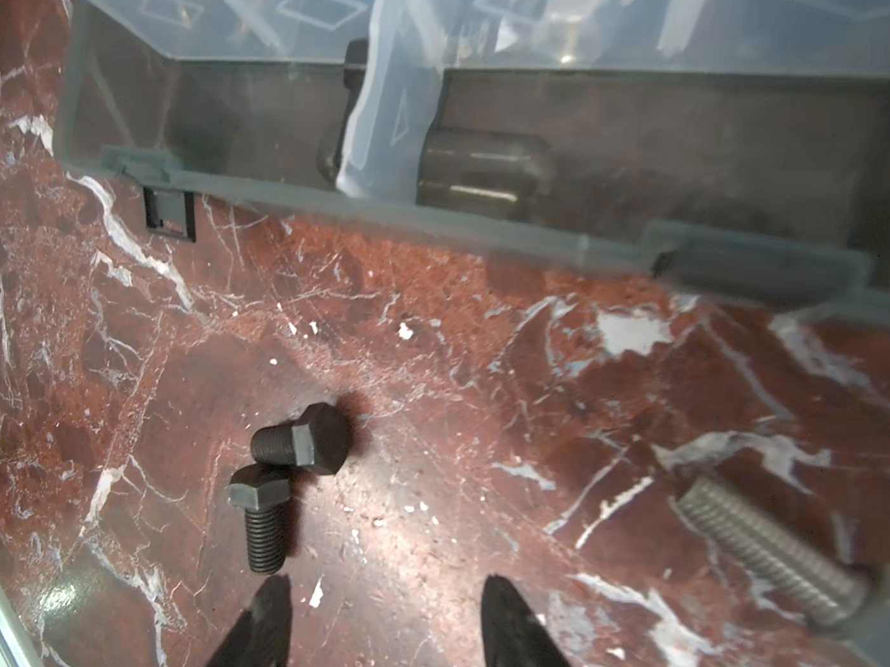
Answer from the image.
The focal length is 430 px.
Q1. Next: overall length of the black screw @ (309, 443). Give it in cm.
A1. ~3.6 centimeters.

